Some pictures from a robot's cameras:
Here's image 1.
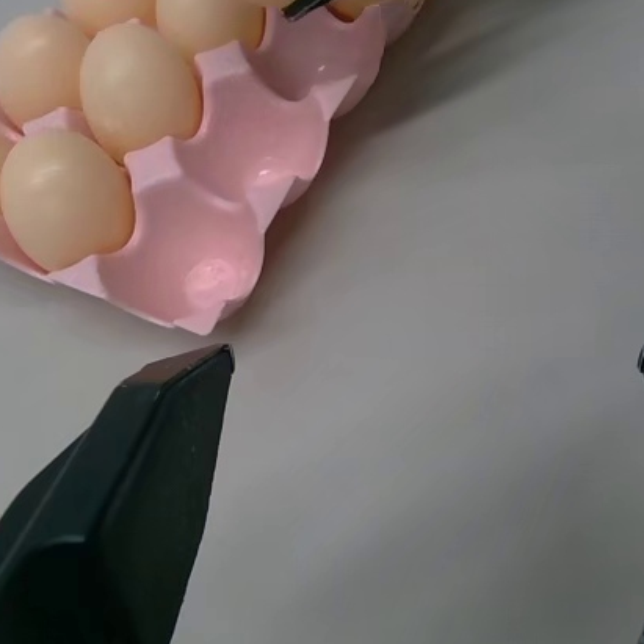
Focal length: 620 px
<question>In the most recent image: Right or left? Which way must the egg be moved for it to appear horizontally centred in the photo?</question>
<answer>right</answer>
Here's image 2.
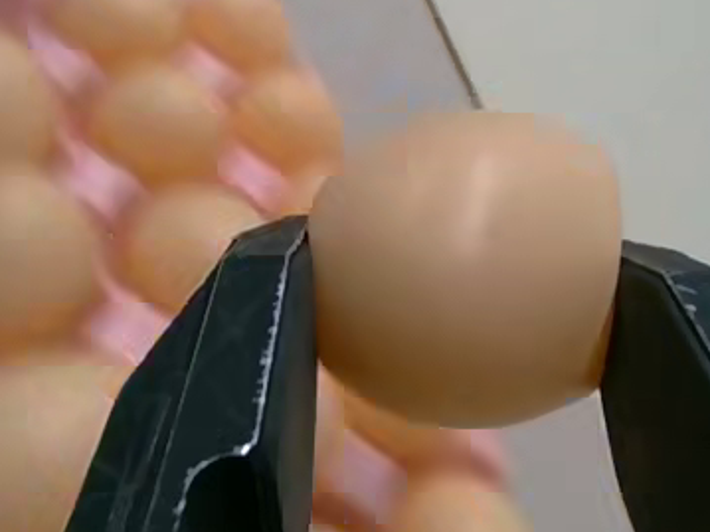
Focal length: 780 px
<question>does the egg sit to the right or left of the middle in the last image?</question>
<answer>right</answer>
